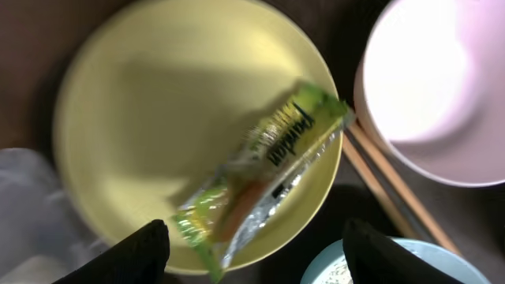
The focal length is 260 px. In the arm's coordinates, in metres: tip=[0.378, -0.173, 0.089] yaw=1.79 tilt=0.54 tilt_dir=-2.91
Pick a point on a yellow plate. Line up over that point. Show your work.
Yellow plate: pixel (185, 69)
Spot straight below the gripper: (253, 207)
Offset right in the picture ≈ -0.052 m
Offset up in the picture ≈ 0.094 m
Picture right, in the arm's axes = (cos(yaw), sin(yaw)) = (cos(1.79), sin(1.79)) = (-0.217, 0.976)
Picture up, in the arm's axes = (-sin(yaw), cos(yaw)) = (-0.976, -0.217)
Move = offset right * picture right + offset up * picture up = -0.052 * (-0.217, 0.976) + 0.094 * (-0.976, -0.217) = (-0.080, -0.071) m
New position = tip + move = (0.378, -0.173) + (-0.080, -0.071) = (0.298, -0.244) m
Length of the move = sqrt((-0.080)^2 + (-0.071)^2) = 0.107 m
Lined up to begin with (within 0.02 m)? 0.107 >= 0.02, so no
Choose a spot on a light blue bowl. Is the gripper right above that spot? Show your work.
Light blue bowl: pixel (450, 263)
Spot straight below the gripper: (253, 207)
Offset right in the picture ≈ 0.117 m
Offset up in the picture ≈ -0.032 m
Picture right, in the arm's axes = (cos(yaw), sin(yaw)) = (cos(1.79), sin(1.79)) = (-0.217, 0.976)
Picture up, in the arm's axes = (-sin(yaw), cos(yaw)) = (-0.976, -0.217)
Move = offset right * picture right + offset up * picture up = 0.117 * (-0.217, 0.976) + (-0.032) * (-0.976, -0.217) = (0.006, 0.121) m
New position = tip + move = (0.378, -0.173) + (0.006, 0.121) = (0.384, -0.052) m
Length of the move = sqrt(0.006^2 + 0.121^2) = 0.121 m
Lined up (within 0.02 m)? 0.121 >= 0.02, so no
